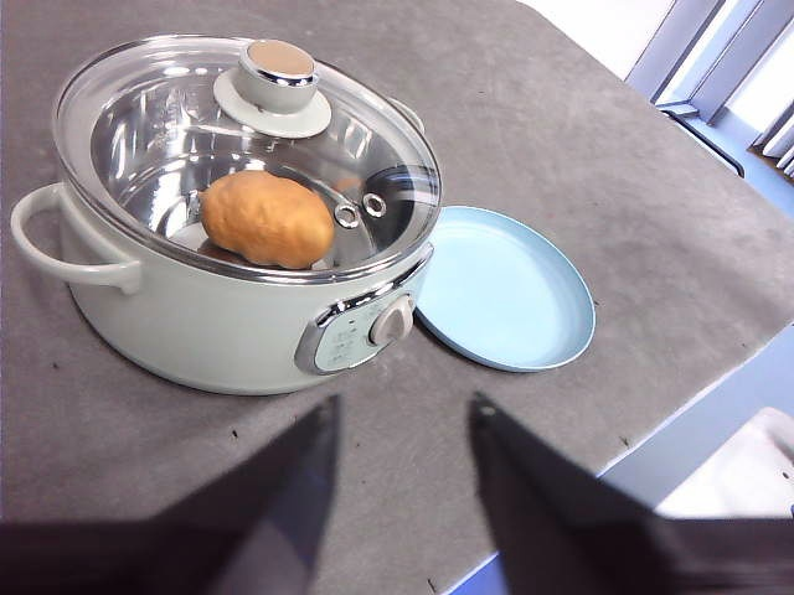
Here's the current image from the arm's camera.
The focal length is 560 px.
The off-center distance of the plate at pixel x=505, y=300 from the gripper centerline is 95mm right.
Comparing the potato with the lid at pixel x=144, y=133, the fingertips are nearer to the potato.
The approach depth from the fingertips to the plate at pixel x=505, y=300 is about 390mm.
